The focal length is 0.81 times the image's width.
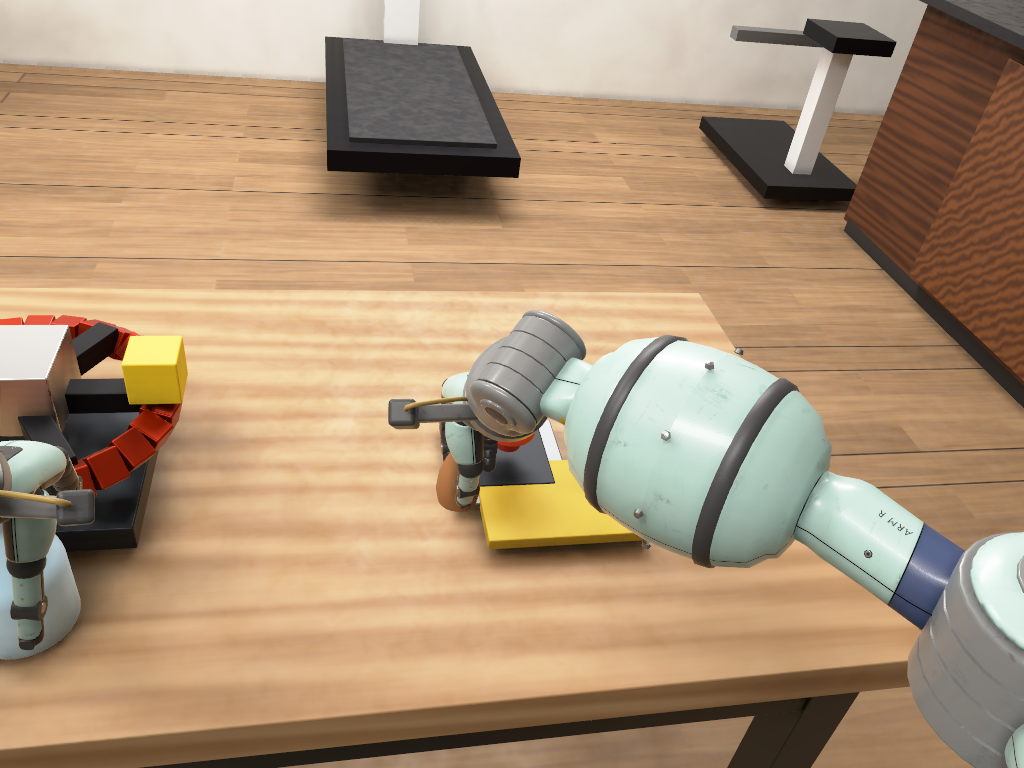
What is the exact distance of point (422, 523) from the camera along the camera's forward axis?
0.912m

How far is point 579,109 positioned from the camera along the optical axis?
436.0 cm

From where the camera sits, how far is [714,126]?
406.7cm

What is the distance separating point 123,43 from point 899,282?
361.4 centimetres

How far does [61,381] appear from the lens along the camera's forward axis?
2.671ft

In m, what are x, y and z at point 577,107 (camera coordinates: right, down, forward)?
(0.342, -1.446, 4.381)

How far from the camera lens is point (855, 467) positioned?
2.307m

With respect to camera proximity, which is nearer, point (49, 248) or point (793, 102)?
point (49, 248)

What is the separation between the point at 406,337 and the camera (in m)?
1.187

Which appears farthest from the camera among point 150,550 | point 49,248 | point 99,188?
point 99,188

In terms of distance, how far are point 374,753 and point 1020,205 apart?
259.7 cm

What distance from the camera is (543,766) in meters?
1.524

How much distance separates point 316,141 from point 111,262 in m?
1.238

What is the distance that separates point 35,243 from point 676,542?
283.8cm

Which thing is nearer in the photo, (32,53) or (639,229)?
(639,229)

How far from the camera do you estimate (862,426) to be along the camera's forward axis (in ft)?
8.073

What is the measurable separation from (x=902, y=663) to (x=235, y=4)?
409.0cm

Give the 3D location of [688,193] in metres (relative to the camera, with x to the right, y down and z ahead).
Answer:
(0.772, -0.833, 3.663)

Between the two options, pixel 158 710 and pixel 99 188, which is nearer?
pixel 158 710

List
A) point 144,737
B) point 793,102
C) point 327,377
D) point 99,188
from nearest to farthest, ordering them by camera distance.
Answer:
point 144,737 → point 327,377 → point 99,188 → point 793,102

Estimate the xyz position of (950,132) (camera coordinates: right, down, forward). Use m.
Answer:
(1.532, -0.878, 2.926)

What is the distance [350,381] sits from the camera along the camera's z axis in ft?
3.587

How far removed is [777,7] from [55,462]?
466.8 centimetres
